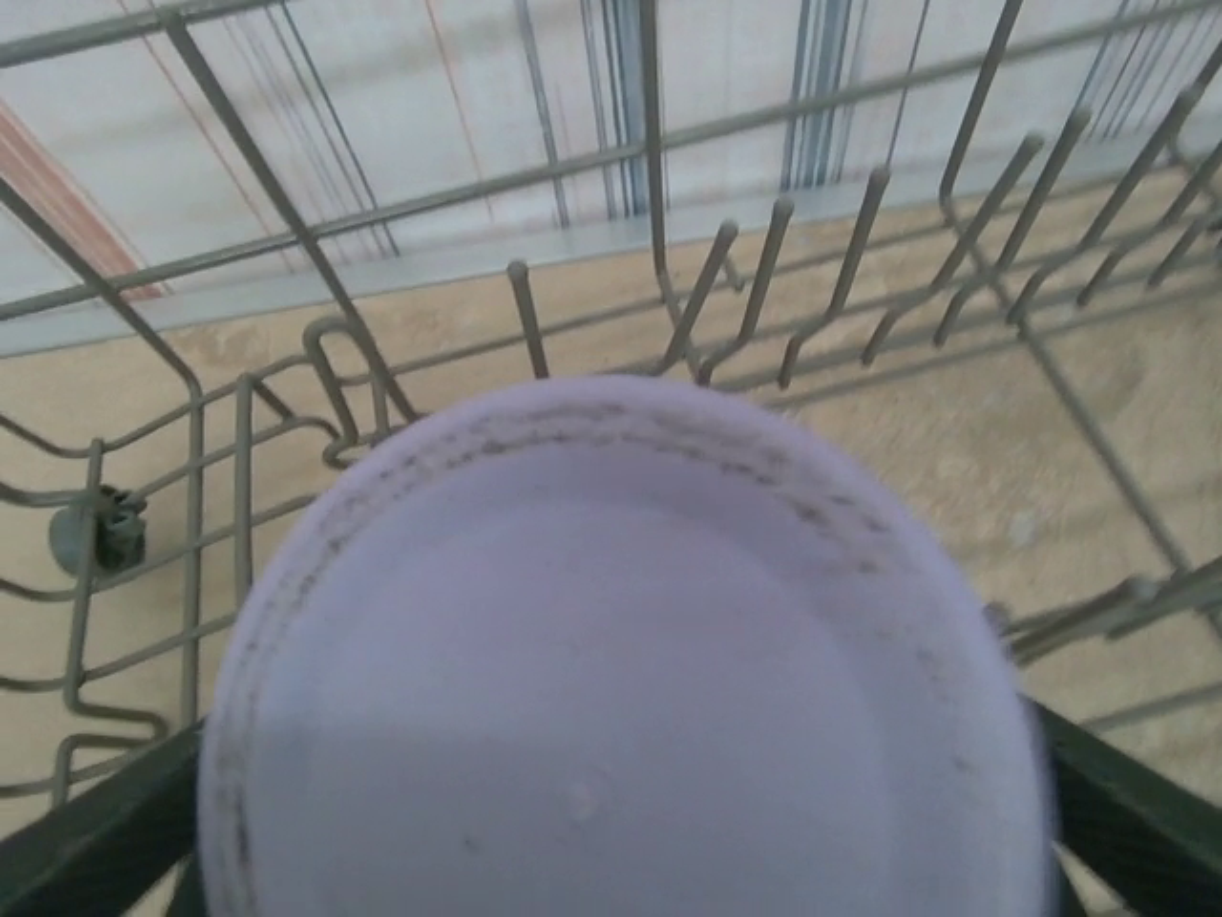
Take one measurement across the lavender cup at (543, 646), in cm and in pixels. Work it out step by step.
Actual size: about 7.7 cm
Opposite edges: (230, 646), (1001, 646)
Size in the image = 1001 - 230 = 771 px
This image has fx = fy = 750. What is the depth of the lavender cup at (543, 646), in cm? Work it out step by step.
Depth = focal length * actual size / size in the image = 750 * 7.7 / 771 = 7.5 cm
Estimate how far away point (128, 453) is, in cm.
31.2
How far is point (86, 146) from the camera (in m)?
0.312
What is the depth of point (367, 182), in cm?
34.3
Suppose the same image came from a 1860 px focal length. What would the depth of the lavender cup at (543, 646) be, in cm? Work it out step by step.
Depth = focal length * actual size / size in the image = 1860 * 7.7 / 771 = 18.6 cm
